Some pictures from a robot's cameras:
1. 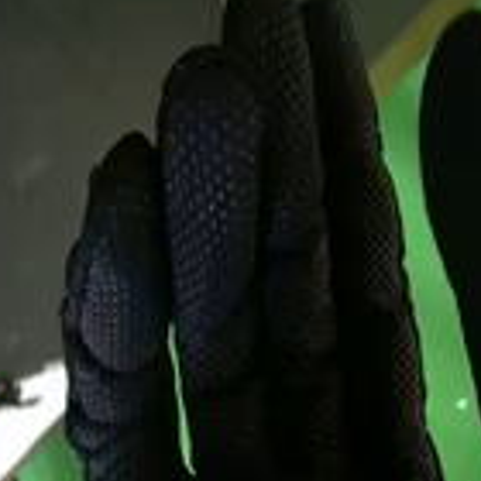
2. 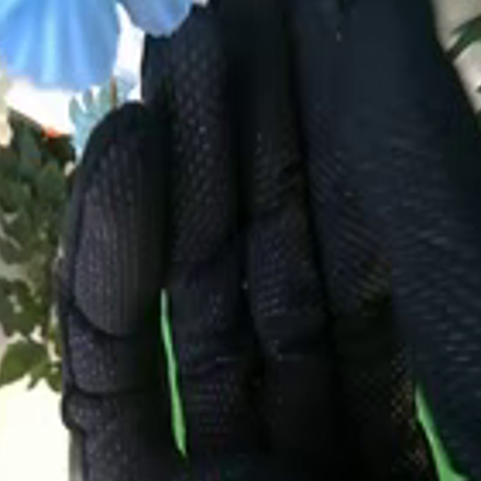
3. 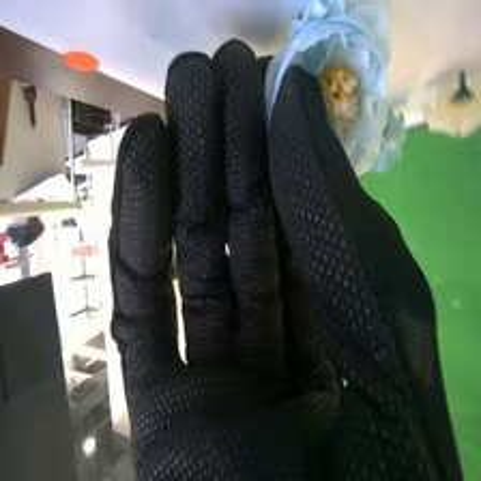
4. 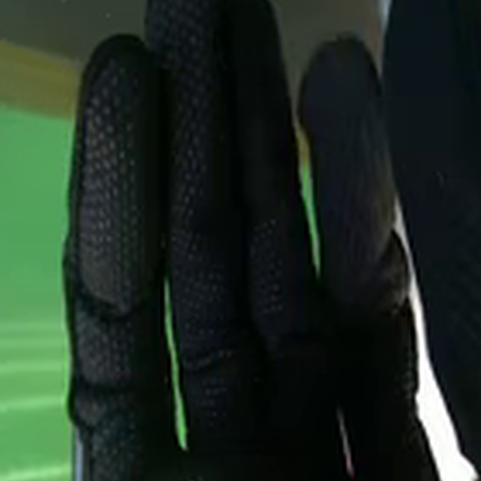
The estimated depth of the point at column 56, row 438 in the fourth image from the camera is 119.4 centimetres.
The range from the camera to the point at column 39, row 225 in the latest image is 116.5 centimetres.
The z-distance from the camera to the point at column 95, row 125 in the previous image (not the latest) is 178.6 centimetres.
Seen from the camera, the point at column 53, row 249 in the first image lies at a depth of 19.9 centimetres.
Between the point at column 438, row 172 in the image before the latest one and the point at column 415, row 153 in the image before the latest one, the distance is 10.2 centimetres.
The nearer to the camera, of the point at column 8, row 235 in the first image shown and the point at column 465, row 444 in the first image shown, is the point at column 8, row 235 in the first image shown.
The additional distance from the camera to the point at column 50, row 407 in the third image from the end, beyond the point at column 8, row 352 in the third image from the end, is 46.8 centimetres.
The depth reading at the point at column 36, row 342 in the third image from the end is 288.4 centimetres.
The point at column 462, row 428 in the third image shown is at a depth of 107.1 centimetres.
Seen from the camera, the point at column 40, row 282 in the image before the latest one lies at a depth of 62.3 centimetres.
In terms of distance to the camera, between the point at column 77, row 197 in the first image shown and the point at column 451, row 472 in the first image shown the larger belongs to the point at column 451, row 472 in the first image shown.
